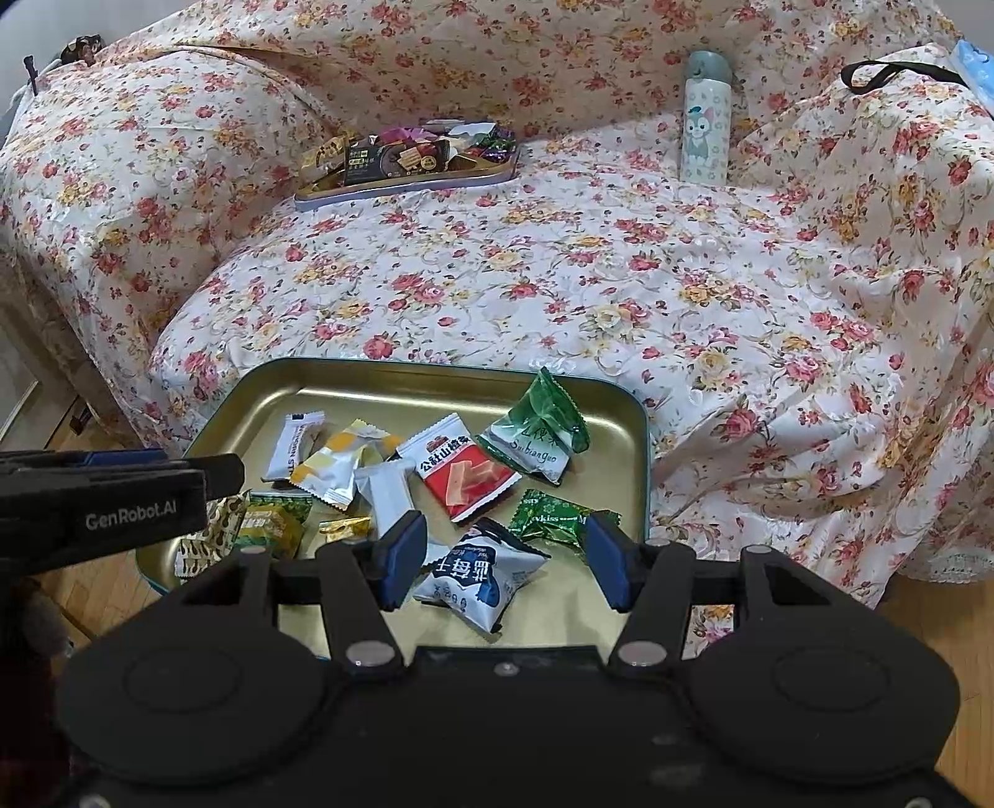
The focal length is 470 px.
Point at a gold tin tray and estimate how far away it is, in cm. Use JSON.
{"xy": [627, 447], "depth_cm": 29.5}
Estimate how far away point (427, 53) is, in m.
0.507
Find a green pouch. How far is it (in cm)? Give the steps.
Position in the image: (540, 436)
Edge pixels: (512, 466), (573, 401)
Size in pixels = √((573 - 512)² + (466 - 401)²) = 89 px
Physical size ≈ 5.5 cm
Depth = focal length × physical size / size in pixels = 470 × 5.5 / 89 = 29.0 cm
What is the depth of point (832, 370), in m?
0.281
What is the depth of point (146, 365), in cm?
41.3
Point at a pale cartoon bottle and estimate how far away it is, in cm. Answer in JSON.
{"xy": [706, 117], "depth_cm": 46.9}
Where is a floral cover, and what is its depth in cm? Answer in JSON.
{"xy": [559, 280], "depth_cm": 38.7}
